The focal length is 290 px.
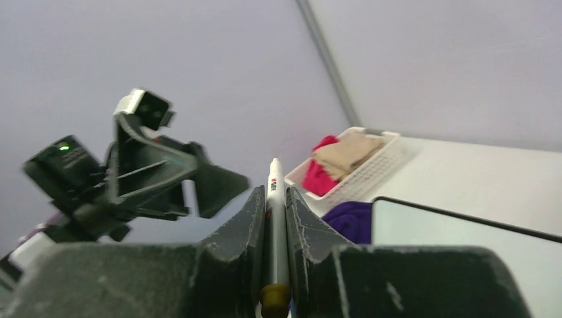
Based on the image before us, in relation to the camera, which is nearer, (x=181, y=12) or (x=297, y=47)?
(x=181, y=12)

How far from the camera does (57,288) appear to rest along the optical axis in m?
0.03

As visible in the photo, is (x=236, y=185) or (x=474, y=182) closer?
(x=236, y=185)

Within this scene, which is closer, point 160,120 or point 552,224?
point 160,120

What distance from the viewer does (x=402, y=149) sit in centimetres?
83.9

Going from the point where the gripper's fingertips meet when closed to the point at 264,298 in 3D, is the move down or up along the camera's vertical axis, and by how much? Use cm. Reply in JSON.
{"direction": "down", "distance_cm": 2.2}

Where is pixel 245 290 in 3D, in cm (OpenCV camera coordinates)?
(-0.7, 2.8, 6.1)

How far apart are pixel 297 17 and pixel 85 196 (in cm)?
79.0

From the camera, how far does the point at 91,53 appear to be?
2.113 feet

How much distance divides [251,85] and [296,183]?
32.2 centimetres

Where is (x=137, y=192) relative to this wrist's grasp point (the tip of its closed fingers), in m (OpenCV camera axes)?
(-0.120, 0.011, 0.094)

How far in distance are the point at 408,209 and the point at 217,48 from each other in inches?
25.18

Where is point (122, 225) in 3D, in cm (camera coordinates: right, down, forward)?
(-18.8, 7.9, 34.1)

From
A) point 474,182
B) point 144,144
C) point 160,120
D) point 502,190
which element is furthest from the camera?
point 474,182

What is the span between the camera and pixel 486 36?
1.823 ft

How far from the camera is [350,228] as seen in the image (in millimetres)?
624

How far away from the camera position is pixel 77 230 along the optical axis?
1.019 ft

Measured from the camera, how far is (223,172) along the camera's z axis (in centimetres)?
26.3

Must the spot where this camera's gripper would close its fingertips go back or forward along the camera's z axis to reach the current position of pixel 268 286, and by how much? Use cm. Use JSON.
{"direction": "back", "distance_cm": 6.8}

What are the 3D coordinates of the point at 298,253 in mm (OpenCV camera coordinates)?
(5, 25, 75)

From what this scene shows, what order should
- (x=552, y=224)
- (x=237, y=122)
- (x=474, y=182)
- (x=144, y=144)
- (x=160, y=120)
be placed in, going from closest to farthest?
1. (x=144, y=144)
2. (x=160, y=120)
3. (x=552, y=224)
4. (x=474, y=182)
5. (x=237, y=122)

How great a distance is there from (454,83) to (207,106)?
62.1 centimetres

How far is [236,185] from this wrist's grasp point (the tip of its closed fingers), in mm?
134

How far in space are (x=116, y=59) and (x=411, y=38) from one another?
70.1 centimetres

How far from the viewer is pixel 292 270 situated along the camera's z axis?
0.291 feet

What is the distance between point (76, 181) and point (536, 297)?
18.63 inches

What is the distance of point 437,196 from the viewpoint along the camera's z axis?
2.067 feet
